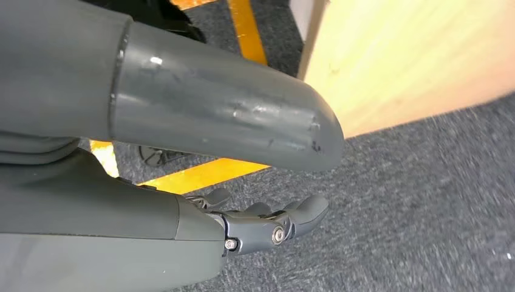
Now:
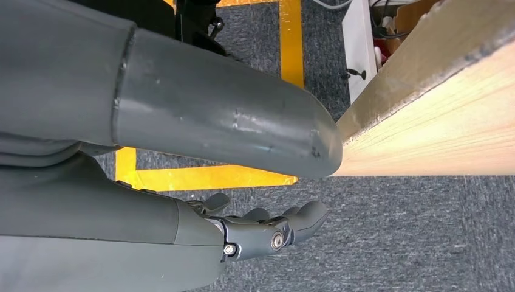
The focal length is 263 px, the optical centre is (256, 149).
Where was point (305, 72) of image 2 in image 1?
[267, 55]
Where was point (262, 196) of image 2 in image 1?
[255, 181]
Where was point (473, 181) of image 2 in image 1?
[440, 119]
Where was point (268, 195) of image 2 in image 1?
[260, 179]
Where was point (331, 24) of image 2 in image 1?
[280, 8]
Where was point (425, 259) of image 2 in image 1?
[419, 200]
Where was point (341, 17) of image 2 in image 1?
[288, 0]
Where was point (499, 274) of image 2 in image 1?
[485, 195]
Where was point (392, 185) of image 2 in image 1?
[372, 140]
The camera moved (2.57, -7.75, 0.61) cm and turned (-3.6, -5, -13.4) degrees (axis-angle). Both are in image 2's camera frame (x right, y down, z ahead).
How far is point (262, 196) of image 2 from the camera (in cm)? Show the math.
Match in image 1: (255, 181)
Lens distortion: small
Without the rotation = (255, 181) rotated by (3.6, 5, 13.4) degrees = (272, 166)
Disparity in y = 166 - 196 = -30 px
Pixels from centre = 166 - 149 = 17 px
Depth = (focal length * move down - pixels from centre * move ahead) / disparity = (263 * (-7.75) - 17 * 0.61) / (-30) = (-2038.25 - 10.37) / (-30) = -2048.62 / (-30) = 68.3 cm
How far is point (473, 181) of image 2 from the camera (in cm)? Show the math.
Match in image 1: (440, 119)
Lens distortion: small
Without the rotation = (440, 119) rotated by (3.6, 5, 13.4) degrees = (481, 149)
Disparity in y = 149 - 181 = -32 px
Pixels from centre = 149 - 149 = 0 px
Depth = (focal length * move down - pixels from centre * move ahead) / disparity = (263 * (-7.75) - 0 * 0.61) / (-32) = (-2038.25 - 0) / (-32) = -2038.25 / (-32) = 63.7 cm
